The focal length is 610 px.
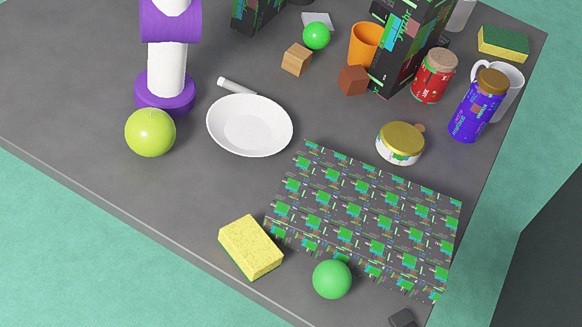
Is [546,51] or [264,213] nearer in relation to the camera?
[264,213]

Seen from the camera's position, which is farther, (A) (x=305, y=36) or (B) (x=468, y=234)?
(B) (x=468, y=234)

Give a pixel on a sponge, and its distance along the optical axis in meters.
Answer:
(250, 248), 0.874 meters

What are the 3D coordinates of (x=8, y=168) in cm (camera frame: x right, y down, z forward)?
(-79.2, 1.4, 169.5)

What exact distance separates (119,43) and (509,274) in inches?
50.16

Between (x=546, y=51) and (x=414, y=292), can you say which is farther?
(x=546, y=51)

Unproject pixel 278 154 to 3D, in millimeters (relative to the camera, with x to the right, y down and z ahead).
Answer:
(-21, -15, 1045)

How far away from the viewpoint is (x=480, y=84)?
1060 mm

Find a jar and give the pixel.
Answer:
(434, 75)

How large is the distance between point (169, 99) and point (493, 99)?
0.563 meters

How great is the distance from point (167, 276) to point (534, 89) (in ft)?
5.439

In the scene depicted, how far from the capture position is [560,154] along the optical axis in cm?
220.5

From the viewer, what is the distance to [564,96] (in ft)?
7.985

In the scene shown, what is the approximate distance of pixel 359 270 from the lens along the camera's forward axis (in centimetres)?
90.6

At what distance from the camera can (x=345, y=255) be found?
0.891 m

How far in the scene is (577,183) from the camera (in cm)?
159.1

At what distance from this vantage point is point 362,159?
107.7 cm

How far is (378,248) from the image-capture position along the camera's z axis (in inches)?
35.16

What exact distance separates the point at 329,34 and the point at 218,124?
0.331 meters

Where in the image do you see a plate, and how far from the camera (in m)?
(249, 124), 1.071 m
